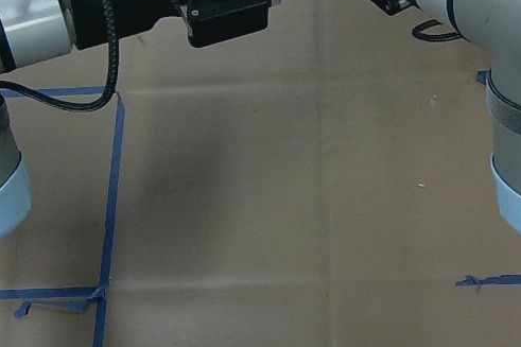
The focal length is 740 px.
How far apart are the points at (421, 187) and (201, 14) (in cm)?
41.1
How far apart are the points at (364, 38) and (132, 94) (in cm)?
29.0
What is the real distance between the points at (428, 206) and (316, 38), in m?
0.24
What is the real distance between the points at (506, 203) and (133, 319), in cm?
46.2
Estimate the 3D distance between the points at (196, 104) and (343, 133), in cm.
17.7
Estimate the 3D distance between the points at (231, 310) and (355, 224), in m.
0.16
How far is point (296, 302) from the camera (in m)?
0.78
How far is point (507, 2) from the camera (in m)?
0.41
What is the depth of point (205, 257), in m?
0.80
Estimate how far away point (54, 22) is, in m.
0.49
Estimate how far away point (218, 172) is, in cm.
84.2
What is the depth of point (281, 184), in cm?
83.6
